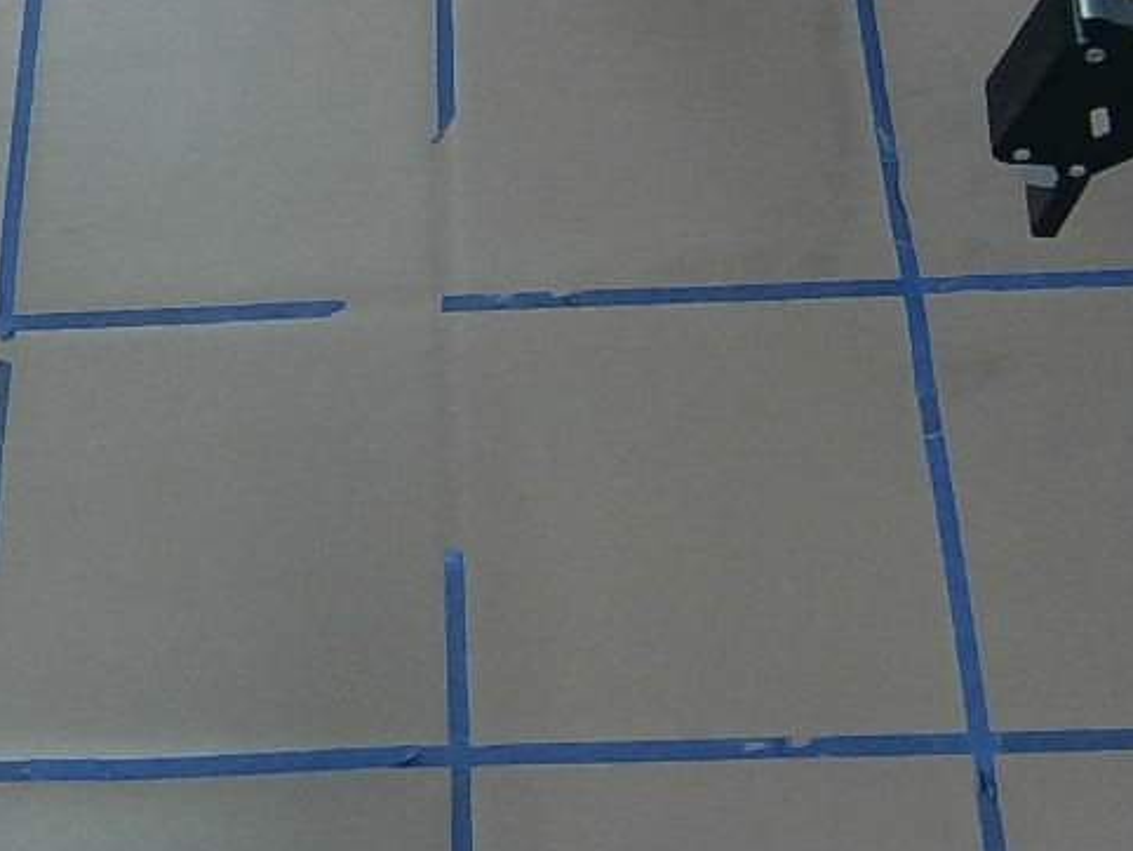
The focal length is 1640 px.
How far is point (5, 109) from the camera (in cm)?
95.1
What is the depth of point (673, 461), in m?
0.84
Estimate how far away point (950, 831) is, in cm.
76.2
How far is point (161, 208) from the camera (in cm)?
91.6
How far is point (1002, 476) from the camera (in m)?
0.83
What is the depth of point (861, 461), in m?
0.83
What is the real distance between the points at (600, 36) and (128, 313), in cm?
31.3
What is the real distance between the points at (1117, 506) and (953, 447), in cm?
8.3
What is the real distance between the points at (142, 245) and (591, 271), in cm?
24.7
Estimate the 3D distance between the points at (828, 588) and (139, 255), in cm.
40.5
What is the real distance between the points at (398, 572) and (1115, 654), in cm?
34.9
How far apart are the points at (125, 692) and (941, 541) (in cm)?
41.0
